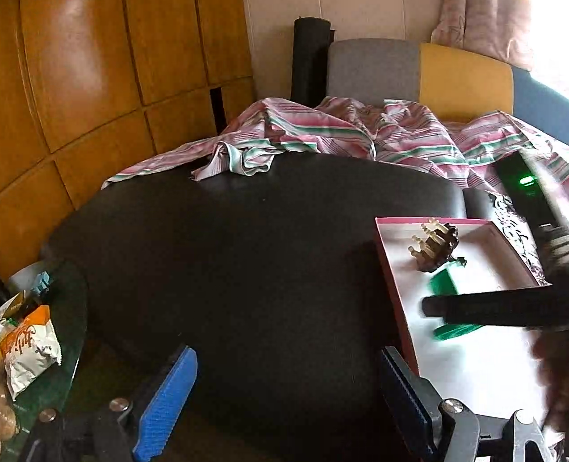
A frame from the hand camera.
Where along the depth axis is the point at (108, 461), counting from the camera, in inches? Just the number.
1.4
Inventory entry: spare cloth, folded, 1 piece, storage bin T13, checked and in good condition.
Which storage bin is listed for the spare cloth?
Bin T13
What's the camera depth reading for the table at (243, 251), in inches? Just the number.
14.2
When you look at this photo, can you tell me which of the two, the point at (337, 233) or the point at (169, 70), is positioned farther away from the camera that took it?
point at (169, 70)
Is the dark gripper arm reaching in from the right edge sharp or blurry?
It is blurry, especially towards the right edge of the photo.
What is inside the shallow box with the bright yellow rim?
The box's rim is pink rather than yellow, and it holds a brown claw-like item and a green item.
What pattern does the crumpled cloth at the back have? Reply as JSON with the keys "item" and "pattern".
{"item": "crumpled cloth", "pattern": "striped"}
